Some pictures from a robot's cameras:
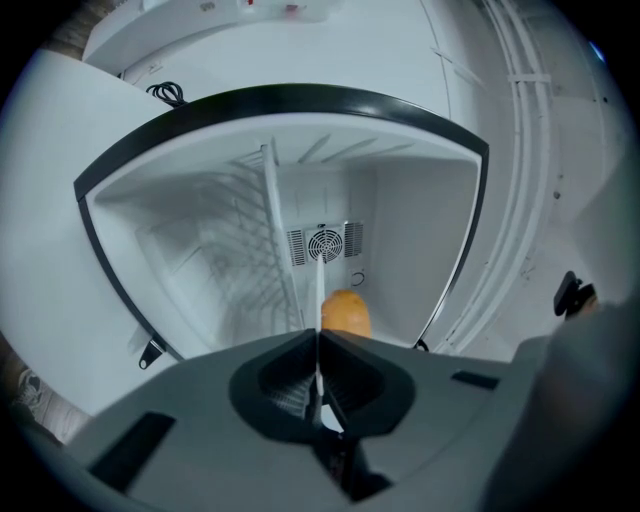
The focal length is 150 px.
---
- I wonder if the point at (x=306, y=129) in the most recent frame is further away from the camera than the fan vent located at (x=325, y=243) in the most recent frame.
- No
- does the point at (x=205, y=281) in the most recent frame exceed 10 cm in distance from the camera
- Yes
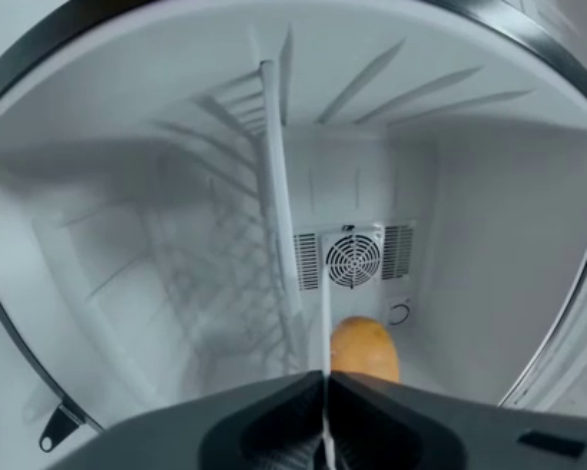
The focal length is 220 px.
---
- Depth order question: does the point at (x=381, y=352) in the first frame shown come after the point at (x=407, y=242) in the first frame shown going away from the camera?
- No
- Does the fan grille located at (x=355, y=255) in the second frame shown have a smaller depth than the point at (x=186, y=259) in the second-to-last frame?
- No
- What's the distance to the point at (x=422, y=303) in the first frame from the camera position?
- Approximately 24.1 cm
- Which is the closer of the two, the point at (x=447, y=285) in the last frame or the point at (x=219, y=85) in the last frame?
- The point at (x=219, y=85) in the last frame
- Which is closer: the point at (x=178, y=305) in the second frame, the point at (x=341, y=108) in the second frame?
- The point at (x=341, y=108) in the second frame
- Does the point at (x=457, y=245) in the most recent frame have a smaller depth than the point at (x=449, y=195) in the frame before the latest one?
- No
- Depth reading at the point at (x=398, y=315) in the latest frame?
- Approximately 33.0 cm
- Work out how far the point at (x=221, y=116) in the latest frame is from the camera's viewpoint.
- Approximately 15.5 cm
